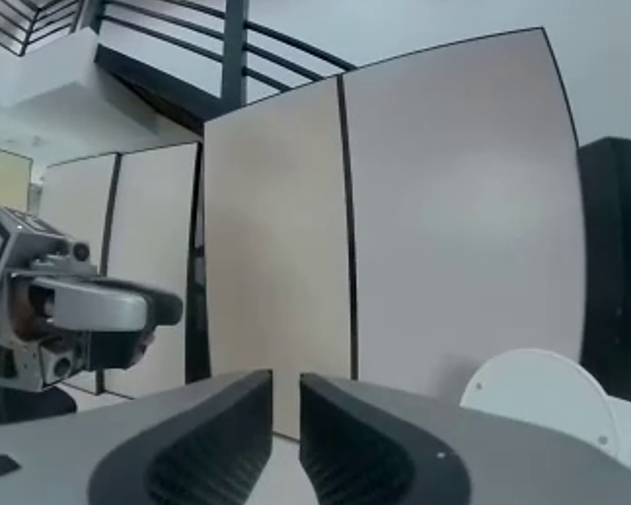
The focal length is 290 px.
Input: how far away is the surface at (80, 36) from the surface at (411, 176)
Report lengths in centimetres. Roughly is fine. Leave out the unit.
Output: 308
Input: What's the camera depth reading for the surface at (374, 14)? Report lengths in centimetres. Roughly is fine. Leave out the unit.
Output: 311
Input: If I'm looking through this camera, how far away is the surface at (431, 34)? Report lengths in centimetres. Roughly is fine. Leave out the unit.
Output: 303
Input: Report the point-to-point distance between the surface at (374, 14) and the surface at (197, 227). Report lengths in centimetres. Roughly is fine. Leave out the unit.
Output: 355
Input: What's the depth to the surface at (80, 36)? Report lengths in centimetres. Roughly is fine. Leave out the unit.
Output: 178
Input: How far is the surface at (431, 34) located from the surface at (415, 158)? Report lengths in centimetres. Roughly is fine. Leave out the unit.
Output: 321
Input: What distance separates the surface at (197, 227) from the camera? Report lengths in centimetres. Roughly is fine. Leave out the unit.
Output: 179
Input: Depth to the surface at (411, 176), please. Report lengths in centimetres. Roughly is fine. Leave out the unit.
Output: 112
